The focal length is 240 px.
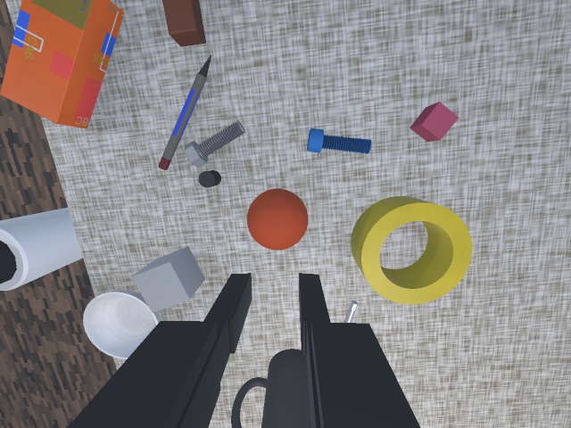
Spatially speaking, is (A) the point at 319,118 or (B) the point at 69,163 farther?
(B) the point at 69,163

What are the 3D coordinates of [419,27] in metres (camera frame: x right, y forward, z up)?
(0.140, 0.246, 0.194)

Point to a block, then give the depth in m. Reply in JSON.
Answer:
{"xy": [169, 279], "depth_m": 0.262}

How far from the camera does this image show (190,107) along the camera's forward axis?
0.261 m

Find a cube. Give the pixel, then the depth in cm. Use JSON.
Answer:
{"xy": [434, 122], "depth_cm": 24.0}

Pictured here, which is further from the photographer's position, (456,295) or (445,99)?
(456,295)

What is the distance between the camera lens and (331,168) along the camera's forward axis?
0.279 m

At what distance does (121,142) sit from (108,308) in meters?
0.223

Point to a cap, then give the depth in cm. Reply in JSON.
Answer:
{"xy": [209, 178], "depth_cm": 26.2}

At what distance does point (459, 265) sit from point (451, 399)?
0.794ft

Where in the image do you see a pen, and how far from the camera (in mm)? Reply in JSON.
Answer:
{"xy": [185, 116], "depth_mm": 263}

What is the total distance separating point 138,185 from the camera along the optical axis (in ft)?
0.956

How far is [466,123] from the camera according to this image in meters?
0.264

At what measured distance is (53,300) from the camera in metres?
1.026

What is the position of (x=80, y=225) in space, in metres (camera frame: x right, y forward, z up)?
(-0.264, 0.305, -0.014)

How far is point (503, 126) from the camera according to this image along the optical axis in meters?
0.263

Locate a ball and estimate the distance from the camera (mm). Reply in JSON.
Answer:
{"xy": [277, 219], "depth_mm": 226}

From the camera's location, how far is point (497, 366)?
328 mm

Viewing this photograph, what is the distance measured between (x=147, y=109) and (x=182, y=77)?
5.5 centimetres

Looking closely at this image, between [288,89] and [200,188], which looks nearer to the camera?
[288,89]

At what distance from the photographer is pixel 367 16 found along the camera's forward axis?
9.66 inches

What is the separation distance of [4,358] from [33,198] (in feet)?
2.693

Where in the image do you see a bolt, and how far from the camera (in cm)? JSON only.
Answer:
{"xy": [336, 143], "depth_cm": 25.6}
